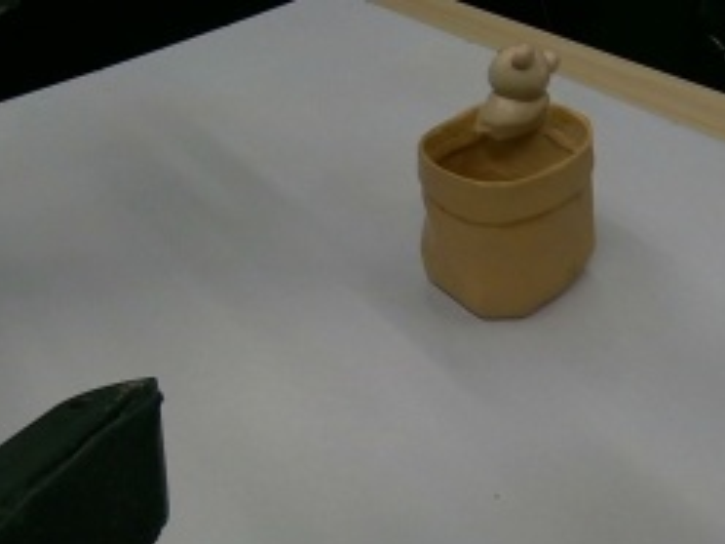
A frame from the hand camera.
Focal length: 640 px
For the small tan pot at (507, 220), the width is 7 cm.
Along its longest axis, the small tan pot at (507, 220) measures 12 cm.
